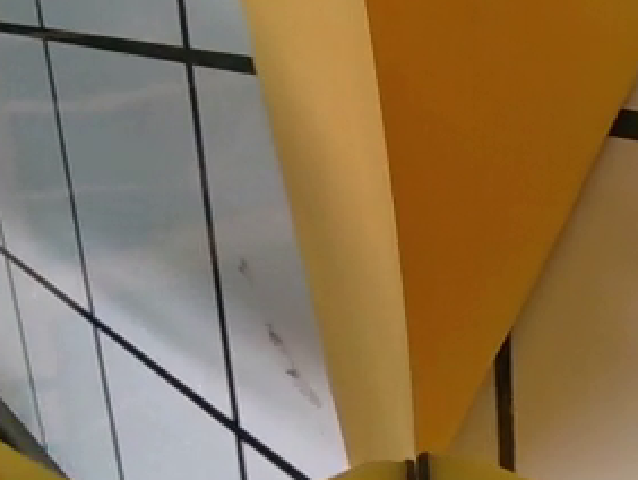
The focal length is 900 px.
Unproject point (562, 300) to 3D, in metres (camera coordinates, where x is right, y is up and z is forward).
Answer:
(0.037, -0.009, 0.132)

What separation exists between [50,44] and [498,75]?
0.218 m

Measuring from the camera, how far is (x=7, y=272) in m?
0.409

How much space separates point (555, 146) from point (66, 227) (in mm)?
246

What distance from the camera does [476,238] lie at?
0.104 metres

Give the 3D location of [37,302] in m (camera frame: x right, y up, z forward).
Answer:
(-0.115, -0.025, 0.383)

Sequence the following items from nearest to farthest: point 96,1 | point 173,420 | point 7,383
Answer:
point 96,1 < point 173,420 < point 7,383

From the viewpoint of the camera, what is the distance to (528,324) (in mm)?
140

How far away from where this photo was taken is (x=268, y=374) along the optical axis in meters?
0.221

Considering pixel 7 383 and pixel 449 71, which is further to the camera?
pixel 7 383

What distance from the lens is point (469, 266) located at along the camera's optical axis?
0.343 feet

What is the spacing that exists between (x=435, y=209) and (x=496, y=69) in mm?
17

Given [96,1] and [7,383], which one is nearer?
[96,1]

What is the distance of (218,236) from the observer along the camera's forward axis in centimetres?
22.4

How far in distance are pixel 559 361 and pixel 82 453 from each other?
0.289m

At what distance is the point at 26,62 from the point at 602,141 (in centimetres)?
24.7

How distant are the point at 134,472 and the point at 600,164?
0.831 feet

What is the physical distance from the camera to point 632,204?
0.116 m

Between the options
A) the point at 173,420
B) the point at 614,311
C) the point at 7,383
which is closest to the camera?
the point at 614,311

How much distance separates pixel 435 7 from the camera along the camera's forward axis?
0.096 m

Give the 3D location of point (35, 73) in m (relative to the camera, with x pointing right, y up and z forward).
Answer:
(-0.095, 0.057, 0.308)

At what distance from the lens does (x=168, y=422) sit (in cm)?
28.9

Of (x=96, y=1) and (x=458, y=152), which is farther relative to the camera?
(x=96, y=1)
